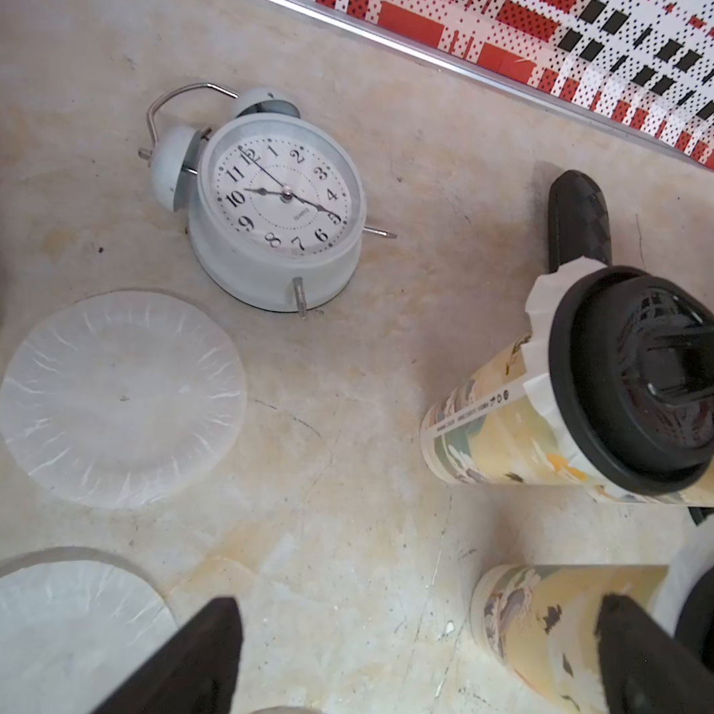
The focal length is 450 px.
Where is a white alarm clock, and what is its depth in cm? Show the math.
Location: (266, 183)
Opposite edges: (189, 235), (333, 139)
Span in pixels = √((333 − 189)² + (235 − 139)²) = 173 px
True span ≈ 11.0 cm
Depth = focal length × true span ÷ span in pixels = 450 × 11.0 ÷ 173 = 28.6 cm
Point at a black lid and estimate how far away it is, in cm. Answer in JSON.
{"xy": [644, 361], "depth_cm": 17.1}
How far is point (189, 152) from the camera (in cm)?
26.1
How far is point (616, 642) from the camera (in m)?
0.088
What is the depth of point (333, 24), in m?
0.406
